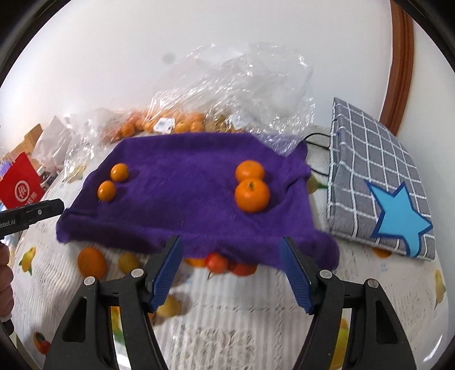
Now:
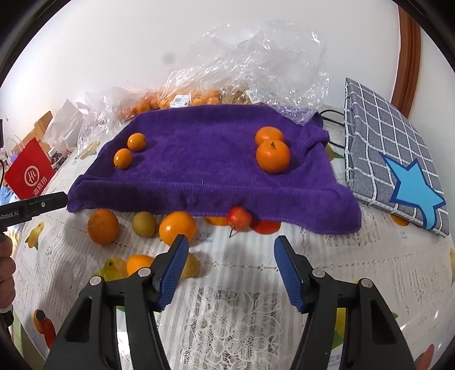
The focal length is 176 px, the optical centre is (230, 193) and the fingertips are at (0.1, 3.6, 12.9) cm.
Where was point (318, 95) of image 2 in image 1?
[303, 123]
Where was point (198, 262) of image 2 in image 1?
[179, 302]
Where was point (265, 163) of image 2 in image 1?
[244, 204]
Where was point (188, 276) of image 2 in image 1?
[171, 315]
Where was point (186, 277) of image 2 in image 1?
[169, 315]
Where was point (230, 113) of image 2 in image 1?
[212, 141]
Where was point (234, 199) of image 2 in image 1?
[211, 246]
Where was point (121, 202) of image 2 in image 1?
[106, 240]
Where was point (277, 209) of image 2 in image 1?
[254, 254]
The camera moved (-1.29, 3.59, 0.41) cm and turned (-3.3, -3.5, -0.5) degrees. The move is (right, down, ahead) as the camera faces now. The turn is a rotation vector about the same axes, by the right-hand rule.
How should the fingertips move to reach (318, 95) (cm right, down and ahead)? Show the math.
Match in image 1: (303, 123)
Lens distortion: too large to triangulate
Depth by eye ≈ 23.0 cm
Right of the camera ≈ 14.4 cm
Down from the camera ≈ -16.0 cm
Offset = (right, down, depth) − fingertips = (14.4, -16.0, 23.0) − (0.1, 3.6, 12.9) = (14.3, -19.6, 10.1) cm
Between the fingers? no
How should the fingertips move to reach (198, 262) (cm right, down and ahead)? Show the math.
Match in image 1: (179, 302)
Lens distortion: too large to triangulate
Depth by eye ≈ 14.4 cm
Right of the camera ≈ -2.8 cm
Down from the camera ≈ 6.0 cm
Offset = (right, down, depth) − fingertips = (-2.8, 6.0, 14.4) − (0.1, 3.6, 12.9) = (-2.9, 2.4, 1.5) cm
Between the fingers? no
